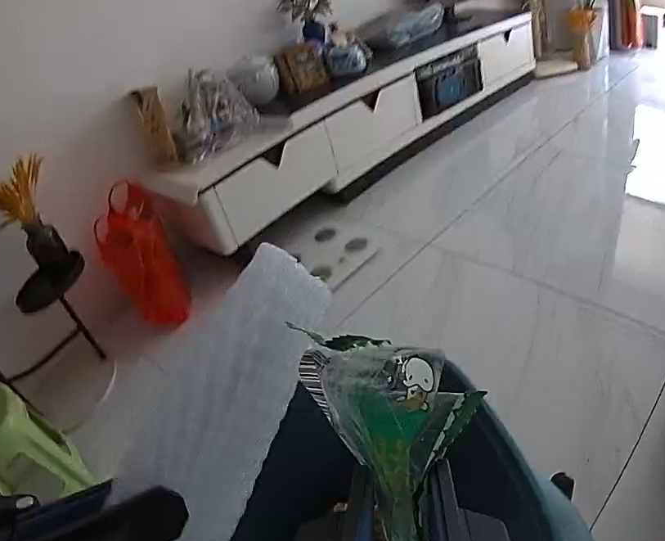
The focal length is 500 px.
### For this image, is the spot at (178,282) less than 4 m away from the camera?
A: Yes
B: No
A

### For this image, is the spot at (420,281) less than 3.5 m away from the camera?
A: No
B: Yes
B

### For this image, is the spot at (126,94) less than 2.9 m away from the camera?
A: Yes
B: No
A

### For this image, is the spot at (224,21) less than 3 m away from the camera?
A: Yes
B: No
A

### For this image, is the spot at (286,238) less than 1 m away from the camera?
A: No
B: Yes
A

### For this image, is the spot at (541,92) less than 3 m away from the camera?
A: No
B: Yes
B

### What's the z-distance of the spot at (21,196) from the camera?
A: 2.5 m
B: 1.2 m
B

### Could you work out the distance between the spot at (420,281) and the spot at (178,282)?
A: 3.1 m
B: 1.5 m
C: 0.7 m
C

